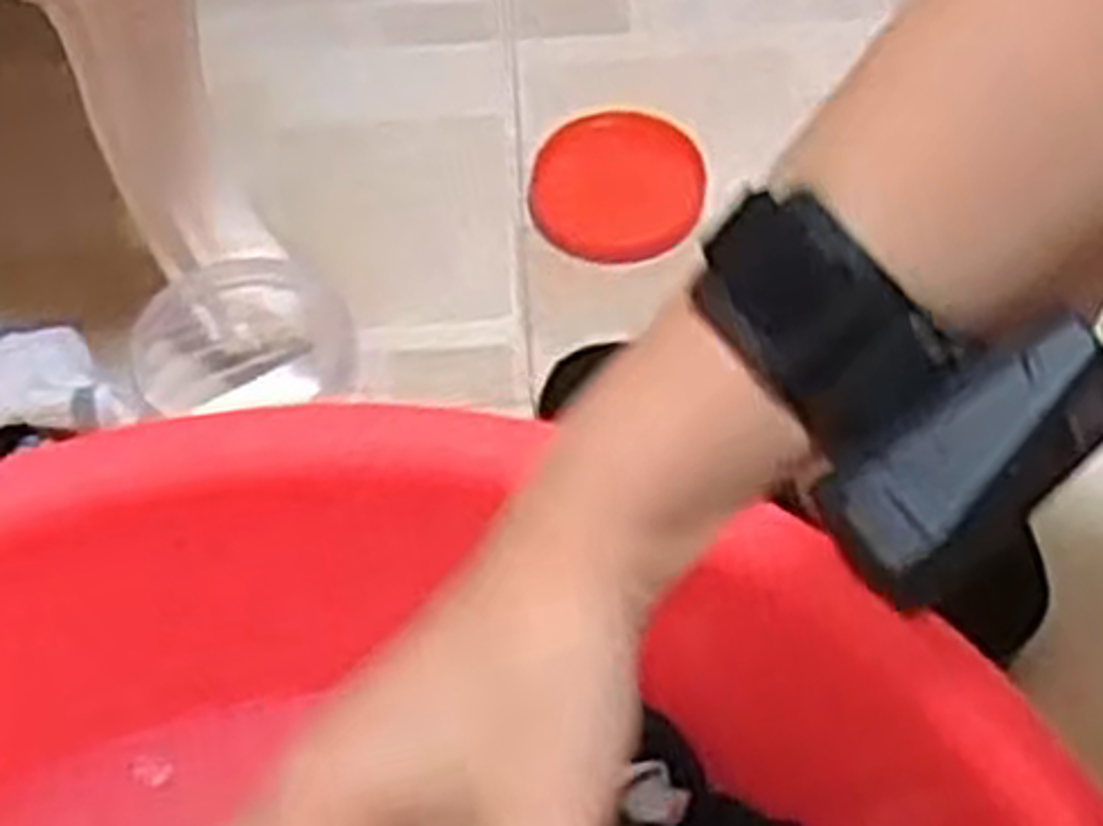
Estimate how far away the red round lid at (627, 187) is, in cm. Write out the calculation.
Opposite edges: (526, 187), (708, 187)
Actual size ≈ 10.0 cm
Size in pixels = 708 - 526 = 182 px
Focal length ≈ 1730 px
Depth = focal length · actual size / size in pixels = 1730 · 10.0 / 182 = 95.1 cm
